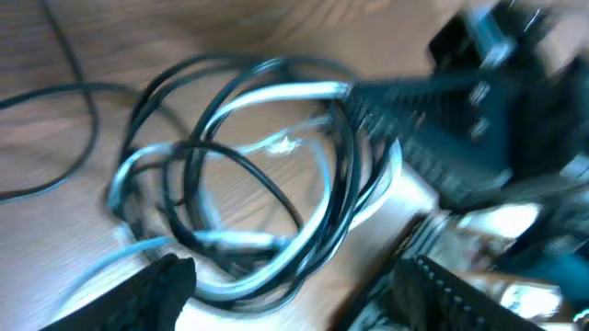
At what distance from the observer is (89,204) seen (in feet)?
0.90

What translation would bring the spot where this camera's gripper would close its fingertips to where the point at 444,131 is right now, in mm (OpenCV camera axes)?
(72, -50, 48)

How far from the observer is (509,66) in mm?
177

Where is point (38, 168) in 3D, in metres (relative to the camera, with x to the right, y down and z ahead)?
(-0.223, 0.002, 0.254)

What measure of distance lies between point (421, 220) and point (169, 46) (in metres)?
0.51

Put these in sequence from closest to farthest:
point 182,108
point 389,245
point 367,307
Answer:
point 182,108 < point 367,307 < point 389,245

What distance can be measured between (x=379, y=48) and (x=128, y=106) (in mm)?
453

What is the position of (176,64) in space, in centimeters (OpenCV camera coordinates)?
(-13.5, -11.4, 33.4)

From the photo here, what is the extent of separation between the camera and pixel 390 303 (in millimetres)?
444

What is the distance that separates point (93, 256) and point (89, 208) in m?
0.04

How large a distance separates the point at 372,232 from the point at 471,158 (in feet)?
1.27

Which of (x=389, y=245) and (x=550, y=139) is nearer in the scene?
(x=550, y=139)

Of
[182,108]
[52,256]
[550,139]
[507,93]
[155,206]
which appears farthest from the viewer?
[182,108]

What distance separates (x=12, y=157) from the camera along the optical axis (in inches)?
9.67

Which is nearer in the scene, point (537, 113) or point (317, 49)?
point (537, 113)

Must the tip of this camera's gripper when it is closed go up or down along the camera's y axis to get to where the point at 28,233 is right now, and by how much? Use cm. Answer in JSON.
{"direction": "down", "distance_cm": 2.2}

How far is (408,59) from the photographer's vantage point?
2.048ft

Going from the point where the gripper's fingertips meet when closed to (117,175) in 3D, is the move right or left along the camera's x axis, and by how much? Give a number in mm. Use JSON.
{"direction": "left", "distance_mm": 174}

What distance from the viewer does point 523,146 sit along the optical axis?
0.14 m

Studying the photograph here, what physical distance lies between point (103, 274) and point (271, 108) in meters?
0.27

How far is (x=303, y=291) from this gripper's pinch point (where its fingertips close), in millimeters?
342

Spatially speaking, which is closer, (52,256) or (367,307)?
(52,256)

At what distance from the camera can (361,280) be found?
47.7 centimetres

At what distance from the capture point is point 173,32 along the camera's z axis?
336 mm

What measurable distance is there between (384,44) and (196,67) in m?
0.39

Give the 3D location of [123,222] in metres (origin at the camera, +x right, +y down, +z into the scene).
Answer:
(-0.168, 0.055, 0.289)

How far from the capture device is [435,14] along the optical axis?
721 millimetres
